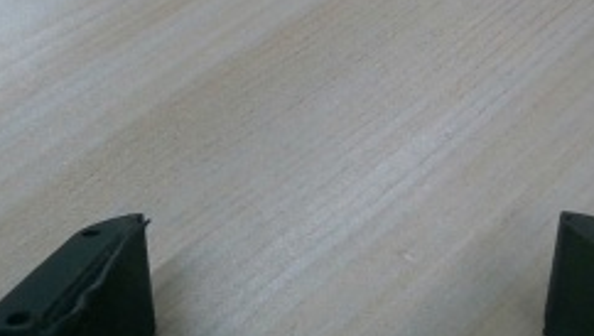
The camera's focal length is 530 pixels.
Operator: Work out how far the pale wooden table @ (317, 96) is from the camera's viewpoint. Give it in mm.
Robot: 129 millimetres
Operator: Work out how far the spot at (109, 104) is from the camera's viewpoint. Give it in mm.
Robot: 129 millimetres
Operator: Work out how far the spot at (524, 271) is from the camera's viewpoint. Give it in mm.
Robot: 108 millimetres
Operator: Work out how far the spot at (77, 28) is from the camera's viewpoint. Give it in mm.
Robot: 140 millimetres
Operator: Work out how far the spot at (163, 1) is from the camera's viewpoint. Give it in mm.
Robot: 144 millimetres
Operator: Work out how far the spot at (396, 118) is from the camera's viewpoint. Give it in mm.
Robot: 126 millimetres
